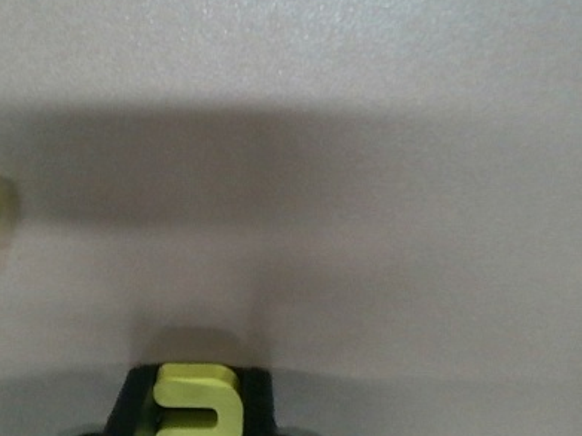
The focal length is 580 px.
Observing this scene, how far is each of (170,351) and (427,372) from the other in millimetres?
71

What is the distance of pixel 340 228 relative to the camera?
0.150 m

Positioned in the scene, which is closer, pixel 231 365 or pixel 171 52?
pixel 171 52

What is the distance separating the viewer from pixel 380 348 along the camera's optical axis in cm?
16.0

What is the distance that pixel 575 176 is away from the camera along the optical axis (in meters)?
0.152

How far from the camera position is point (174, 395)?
0.150 metres

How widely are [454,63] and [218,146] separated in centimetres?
6.1

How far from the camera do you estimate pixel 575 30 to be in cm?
14.2

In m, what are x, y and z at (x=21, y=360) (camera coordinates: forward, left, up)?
(0.153, 0.074, -0.039)

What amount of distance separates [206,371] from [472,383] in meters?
0.073

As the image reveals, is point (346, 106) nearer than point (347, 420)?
Yes

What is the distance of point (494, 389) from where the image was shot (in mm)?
165

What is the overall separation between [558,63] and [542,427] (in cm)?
10.0

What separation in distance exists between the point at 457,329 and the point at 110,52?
115 millimetres

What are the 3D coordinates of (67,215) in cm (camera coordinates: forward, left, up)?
(14.4, 5.7, 0.1)

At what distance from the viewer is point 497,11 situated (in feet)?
0.459

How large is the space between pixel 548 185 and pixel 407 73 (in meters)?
0.047

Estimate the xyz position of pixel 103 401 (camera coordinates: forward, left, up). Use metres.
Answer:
(0.158, 0.052, -0.051)

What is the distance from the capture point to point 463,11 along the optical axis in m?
0.139

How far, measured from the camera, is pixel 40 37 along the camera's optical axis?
0.434 feet
